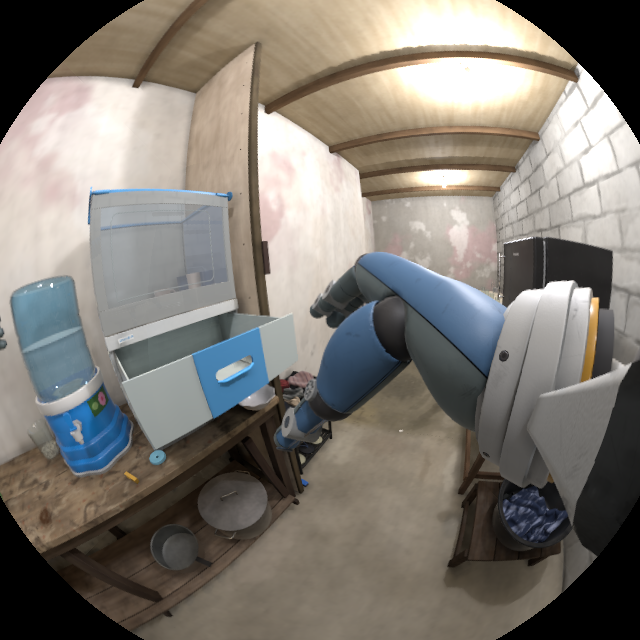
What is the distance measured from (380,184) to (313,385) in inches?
141.19

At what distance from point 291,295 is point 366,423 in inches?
45.55

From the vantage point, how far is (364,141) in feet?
5.00

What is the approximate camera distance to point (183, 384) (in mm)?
331

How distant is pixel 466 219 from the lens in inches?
120.40

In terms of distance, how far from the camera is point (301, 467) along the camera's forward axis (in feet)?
3.77

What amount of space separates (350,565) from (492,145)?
3278 mm

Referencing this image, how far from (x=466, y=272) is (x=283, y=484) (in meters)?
4.13

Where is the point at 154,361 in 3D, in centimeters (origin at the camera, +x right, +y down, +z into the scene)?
(-54.3, 13.6, 57.1)

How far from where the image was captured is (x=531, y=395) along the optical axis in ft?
0.13

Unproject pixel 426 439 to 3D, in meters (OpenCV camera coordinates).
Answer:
(0.784, 0.879, 1.323)

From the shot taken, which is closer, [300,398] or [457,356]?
[457,356]

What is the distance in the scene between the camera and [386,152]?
1798 millimetres

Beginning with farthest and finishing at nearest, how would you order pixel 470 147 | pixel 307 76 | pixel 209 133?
pixel 470 147 → pixel 307 76 → pixel 209 133

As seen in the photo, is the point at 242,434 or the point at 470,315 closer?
the point at 470,315

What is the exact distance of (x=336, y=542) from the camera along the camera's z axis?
69.0cm

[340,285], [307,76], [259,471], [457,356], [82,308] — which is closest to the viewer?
[457,356]

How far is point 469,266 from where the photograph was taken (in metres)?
3.28

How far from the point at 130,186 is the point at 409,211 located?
418.2cm

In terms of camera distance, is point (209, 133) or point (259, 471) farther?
point (259, 471)

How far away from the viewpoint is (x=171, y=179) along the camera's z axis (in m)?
0.76

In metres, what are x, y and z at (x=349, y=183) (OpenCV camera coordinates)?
(0.332, -1.538, 2.137)

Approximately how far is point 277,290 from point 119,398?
1083 millimetres
